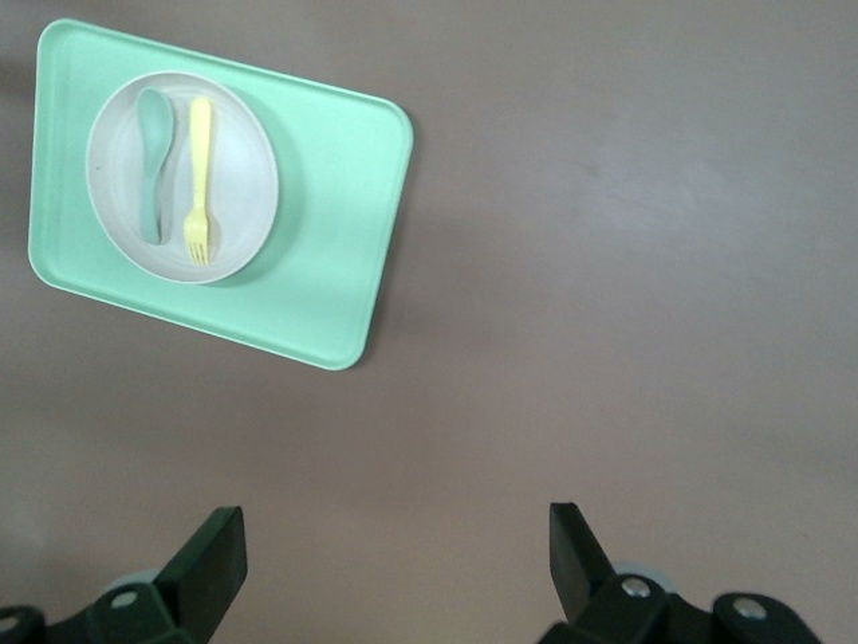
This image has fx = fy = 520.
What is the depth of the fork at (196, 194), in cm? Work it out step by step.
Actual size ≈ 15.9 cm
Opposite edges: (195, 263), (199, 97)
Apparent size = sqrt((199 - 195)^2 + (263 - 97)^2) = 166 px
Distance = focal length * actual size / apparent size = 520 * 15.9 / 166 = 49.8 cm
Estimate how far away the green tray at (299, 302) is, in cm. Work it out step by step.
Actual size ≈ 37.4 cm
Opposite edges: (33, 152), (388, 242)
Apparent size = sqrt((388 - 33)^2 + (242 - 152)^2) = 366 px
Distance = focal length * actual size / apparent size = 520 * 37.4 / 366 = 53.1 cm
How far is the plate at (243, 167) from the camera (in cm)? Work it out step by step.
Actual size ≈ 19.8 cm
Opposite edges: (182, 73), (182, 282)
Apparent size = 282 - 73 = 209 px
Distance = focal length * actual size / apparent size = 520 * 19.8 / 209 = 49.3 cm
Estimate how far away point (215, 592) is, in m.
0.128
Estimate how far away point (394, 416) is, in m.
0.543
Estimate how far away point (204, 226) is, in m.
0.512
